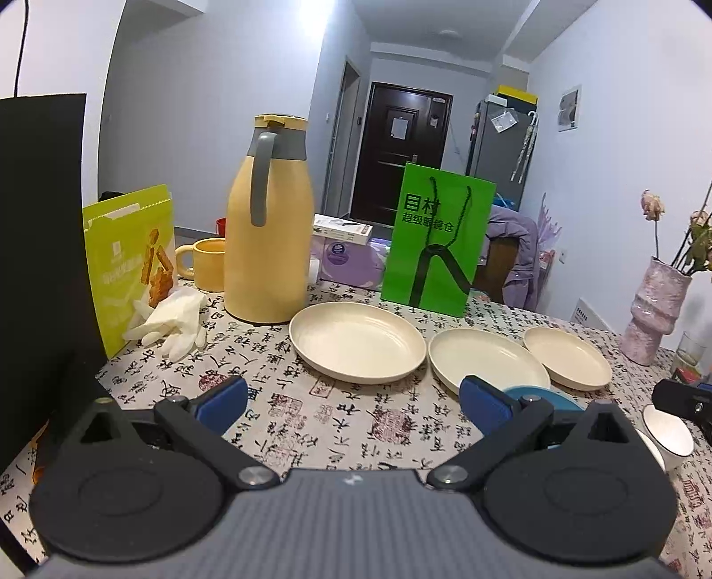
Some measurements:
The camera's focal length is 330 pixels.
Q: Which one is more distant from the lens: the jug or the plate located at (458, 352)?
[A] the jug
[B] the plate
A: B
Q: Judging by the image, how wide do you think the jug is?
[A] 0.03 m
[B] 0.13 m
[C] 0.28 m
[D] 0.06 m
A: B
